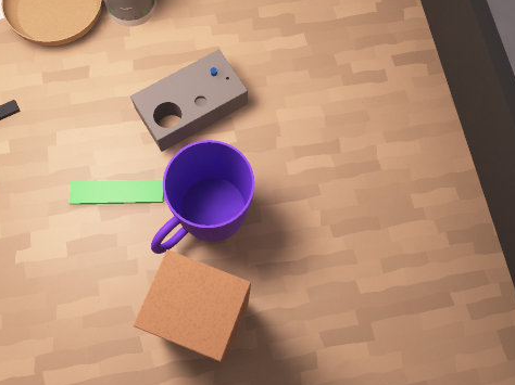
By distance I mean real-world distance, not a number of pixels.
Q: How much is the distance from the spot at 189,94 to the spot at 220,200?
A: about 13.6 centimetres
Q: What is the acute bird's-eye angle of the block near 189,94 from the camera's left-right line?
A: about 32°
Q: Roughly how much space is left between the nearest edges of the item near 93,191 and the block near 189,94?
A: about 3.9 centimetres
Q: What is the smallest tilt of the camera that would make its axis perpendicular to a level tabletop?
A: about 16°
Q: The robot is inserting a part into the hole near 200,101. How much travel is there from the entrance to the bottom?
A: about 0.7 centimetres
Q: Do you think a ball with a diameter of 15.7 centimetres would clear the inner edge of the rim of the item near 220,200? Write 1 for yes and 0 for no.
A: 0
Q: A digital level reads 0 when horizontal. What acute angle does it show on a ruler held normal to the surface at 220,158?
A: about 4°
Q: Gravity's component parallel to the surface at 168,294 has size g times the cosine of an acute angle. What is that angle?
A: about 90°
